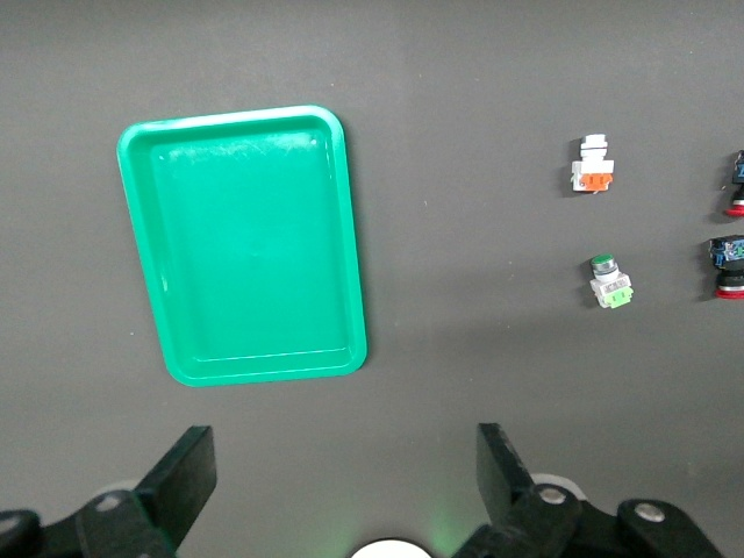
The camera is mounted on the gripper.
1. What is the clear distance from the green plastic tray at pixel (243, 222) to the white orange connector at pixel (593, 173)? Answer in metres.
0.26
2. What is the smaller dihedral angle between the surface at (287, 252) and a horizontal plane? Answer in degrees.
0
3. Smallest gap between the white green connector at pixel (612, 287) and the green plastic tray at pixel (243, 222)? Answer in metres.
0.29
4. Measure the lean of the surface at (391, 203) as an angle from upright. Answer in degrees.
90
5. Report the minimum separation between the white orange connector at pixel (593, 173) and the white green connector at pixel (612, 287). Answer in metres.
0.08
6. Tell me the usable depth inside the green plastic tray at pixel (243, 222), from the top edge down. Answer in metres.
0.03
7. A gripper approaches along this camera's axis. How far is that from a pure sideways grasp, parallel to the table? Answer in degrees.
75
